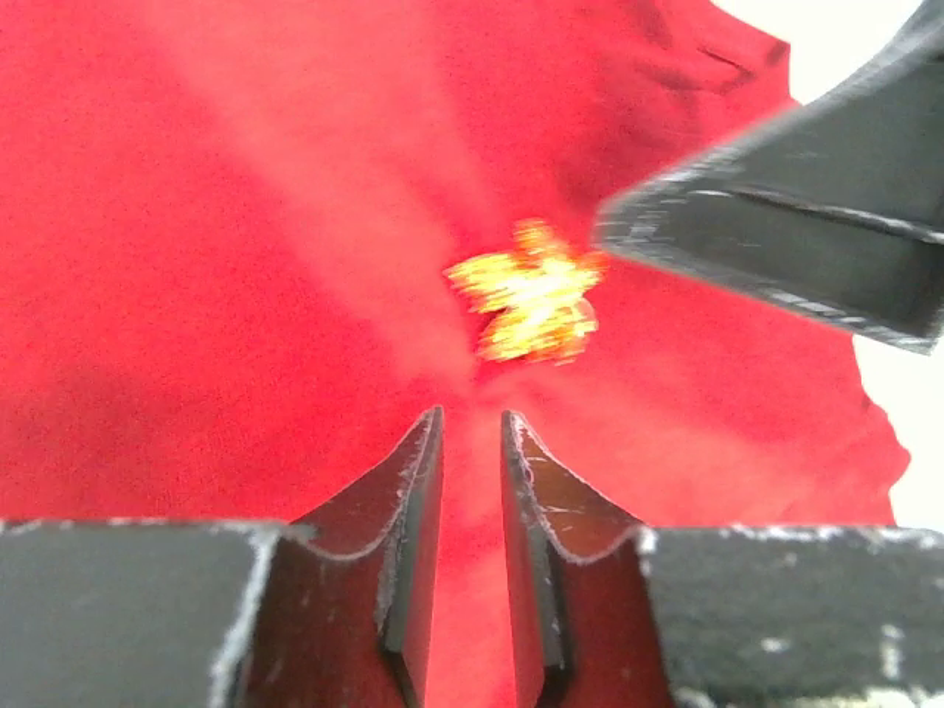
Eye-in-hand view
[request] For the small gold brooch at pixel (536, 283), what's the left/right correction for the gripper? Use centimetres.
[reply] 2.2 to the right
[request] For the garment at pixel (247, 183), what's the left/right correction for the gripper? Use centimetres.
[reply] 6.4 to the left
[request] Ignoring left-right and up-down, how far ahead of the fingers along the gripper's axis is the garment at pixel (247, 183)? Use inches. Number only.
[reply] 2.5
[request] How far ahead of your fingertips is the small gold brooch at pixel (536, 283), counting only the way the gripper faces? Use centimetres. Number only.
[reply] 5.9
